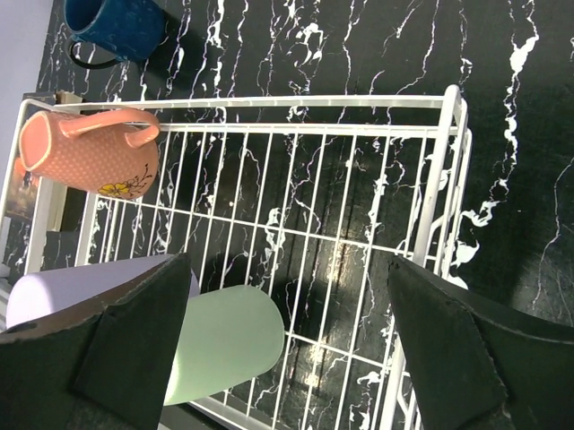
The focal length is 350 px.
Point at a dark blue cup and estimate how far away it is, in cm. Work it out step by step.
Position in the image: (126, 27)
Opposite edges: (72, 34), (163, 34)
Apparent size = 163 − 72 = 91 px
True size ≈ 10.4 cm
Distance = focal length × true size / apparent size = 350 × 10.4 / 91 = 40.0 cm
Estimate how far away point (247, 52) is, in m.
0.39
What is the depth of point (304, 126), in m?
0.28
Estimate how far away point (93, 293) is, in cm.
25.5
